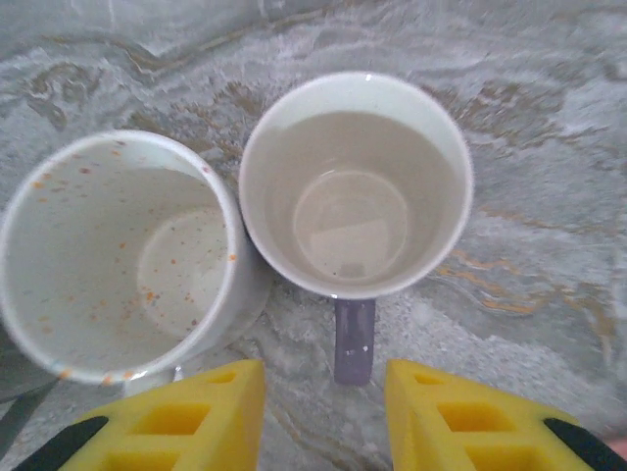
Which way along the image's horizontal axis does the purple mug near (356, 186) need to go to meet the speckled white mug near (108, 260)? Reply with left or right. left
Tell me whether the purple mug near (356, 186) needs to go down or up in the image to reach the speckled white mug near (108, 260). down
